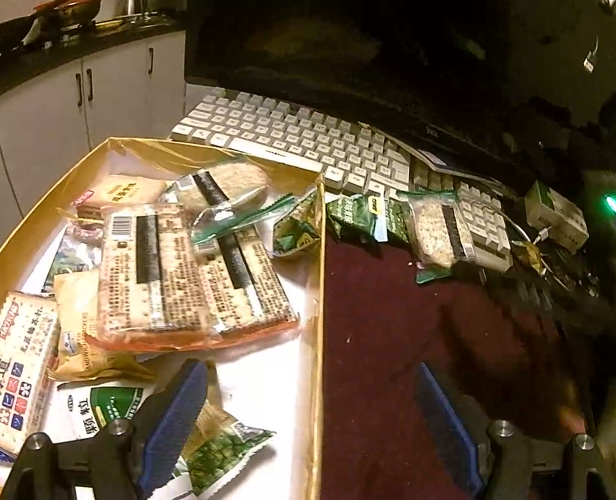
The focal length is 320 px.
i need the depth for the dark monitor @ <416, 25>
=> The dark monitor @ <416, 25> appears at a camera distance of 0.286 meters.
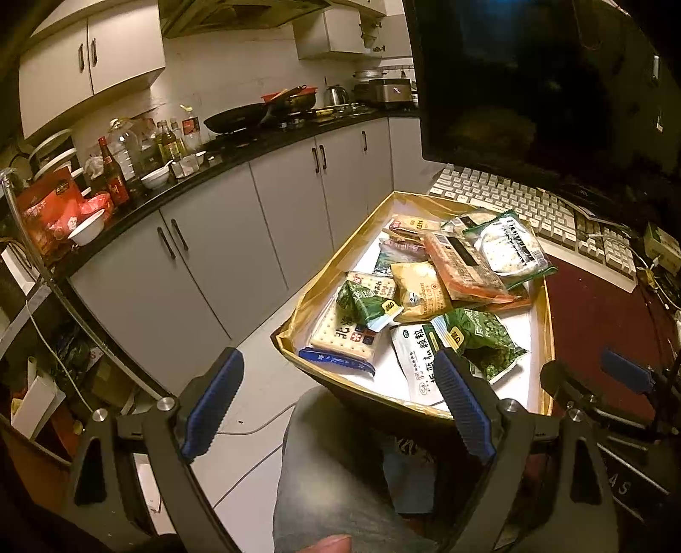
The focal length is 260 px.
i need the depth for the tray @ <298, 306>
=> The tray @ <298, 306> appears at a camera distance of 0.223 meters.
